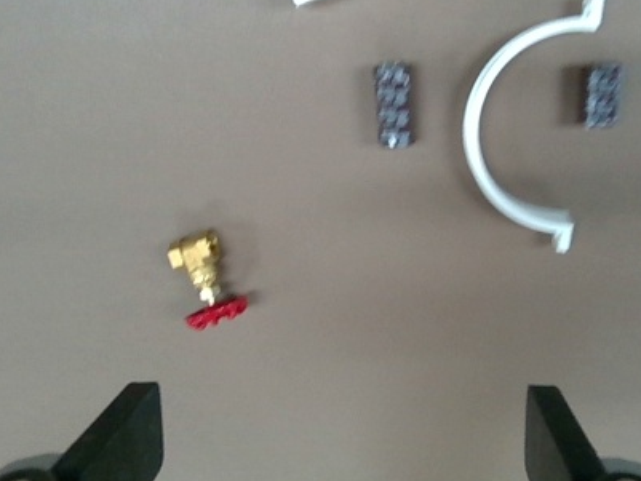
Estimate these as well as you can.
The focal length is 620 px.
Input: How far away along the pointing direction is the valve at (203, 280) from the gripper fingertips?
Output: 33.3 cm.
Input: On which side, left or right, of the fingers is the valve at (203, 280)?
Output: Left.
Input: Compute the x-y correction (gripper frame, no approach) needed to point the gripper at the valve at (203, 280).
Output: Left by 13.5 cm; down by 4.4 cm.
